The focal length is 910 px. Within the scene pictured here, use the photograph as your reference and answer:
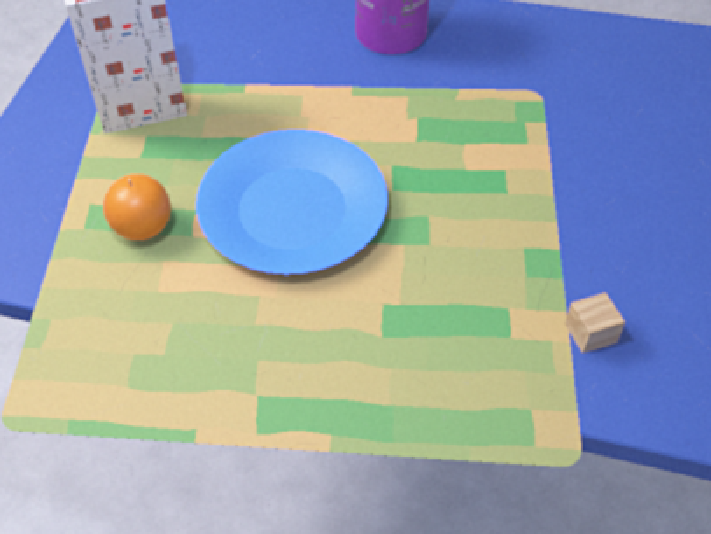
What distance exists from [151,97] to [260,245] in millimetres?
223

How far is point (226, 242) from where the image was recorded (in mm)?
878

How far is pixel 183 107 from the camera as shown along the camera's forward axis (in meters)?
0.994

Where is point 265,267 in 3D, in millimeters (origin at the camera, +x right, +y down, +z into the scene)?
(-85, 0, 856)

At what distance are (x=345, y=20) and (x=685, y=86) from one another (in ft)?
1.290

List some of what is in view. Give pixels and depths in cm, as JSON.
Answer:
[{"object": "box", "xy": [126, 48], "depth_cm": 91.1}, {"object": "cube", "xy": [594, 323], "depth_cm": 80.3}, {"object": "plate", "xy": [291, 202], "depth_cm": 92.4}]

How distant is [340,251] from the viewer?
0.871m

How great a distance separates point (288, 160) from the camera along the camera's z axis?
3.131ft

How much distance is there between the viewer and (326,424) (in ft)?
2.553

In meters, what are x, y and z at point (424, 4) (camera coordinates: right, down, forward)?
(0.077, -0.294, 1.027)

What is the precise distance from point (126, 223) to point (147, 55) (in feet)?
0.624

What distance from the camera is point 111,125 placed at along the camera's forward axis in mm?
982

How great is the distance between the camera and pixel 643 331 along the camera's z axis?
838 mm

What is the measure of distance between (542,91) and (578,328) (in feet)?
1.069

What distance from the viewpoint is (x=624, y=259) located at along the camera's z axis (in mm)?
887
